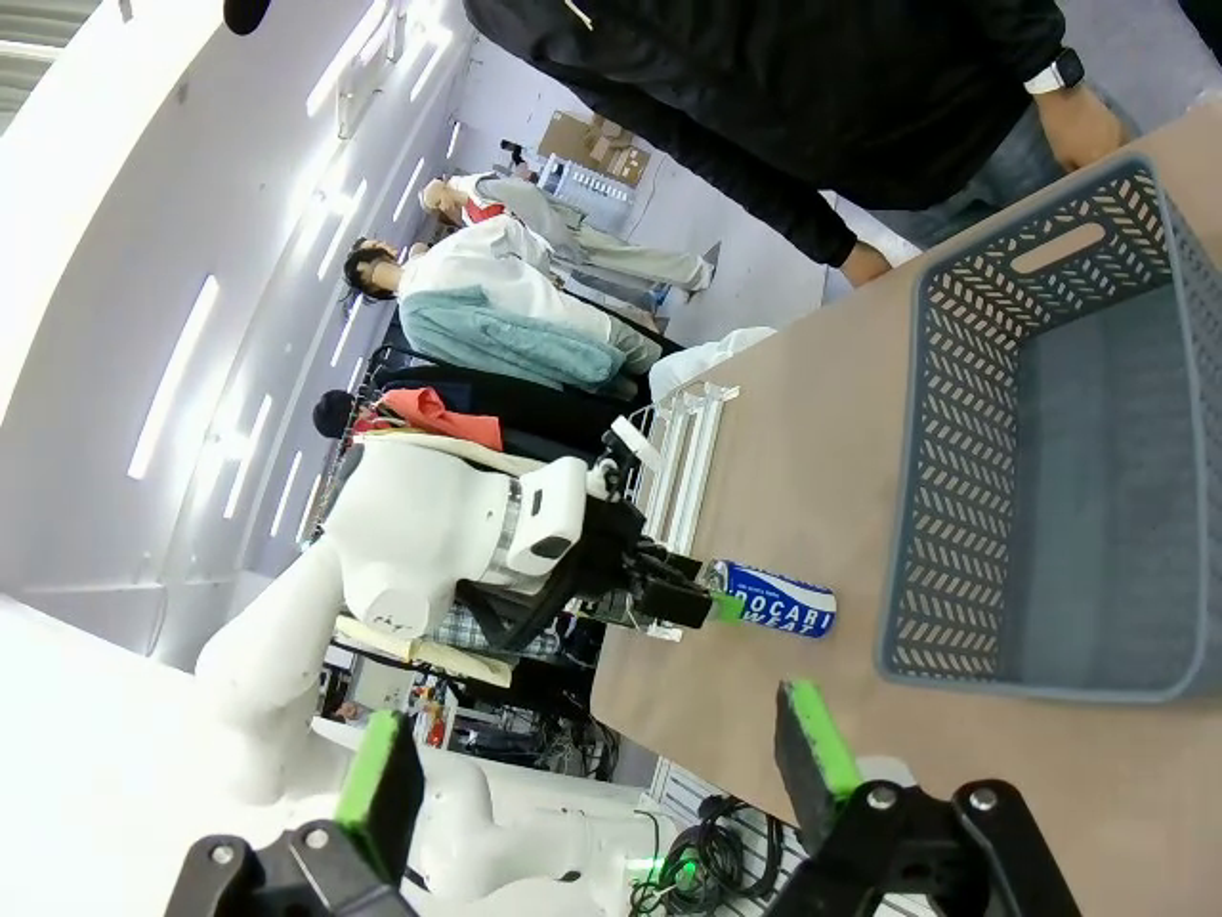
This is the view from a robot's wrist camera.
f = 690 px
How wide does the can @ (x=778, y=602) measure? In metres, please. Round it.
0.05 metres.
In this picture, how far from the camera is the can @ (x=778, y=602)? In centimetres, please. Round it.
60 centimetres.
